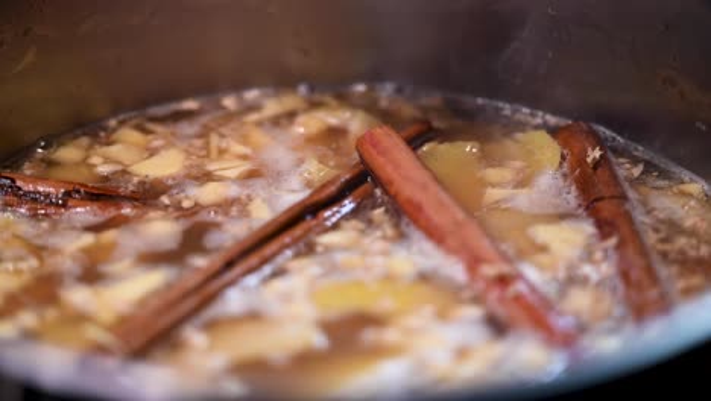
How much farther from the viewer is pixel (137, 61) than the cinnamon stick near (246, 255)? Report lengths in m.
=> around 0.071 m
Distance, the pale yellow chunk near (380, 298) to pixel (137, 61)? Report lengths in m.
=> around 0.112 m
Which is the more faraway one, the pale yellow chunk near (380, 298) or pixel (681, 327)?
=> the pale yellow chunk near (380, 298)
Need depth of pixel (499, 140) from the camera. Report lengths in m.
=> around 0.294 m
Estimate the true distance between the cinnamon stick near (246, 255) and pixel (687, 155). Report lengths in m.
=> around 0.108 m
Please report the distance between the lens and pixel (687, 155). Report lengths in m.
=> around 0.285 m
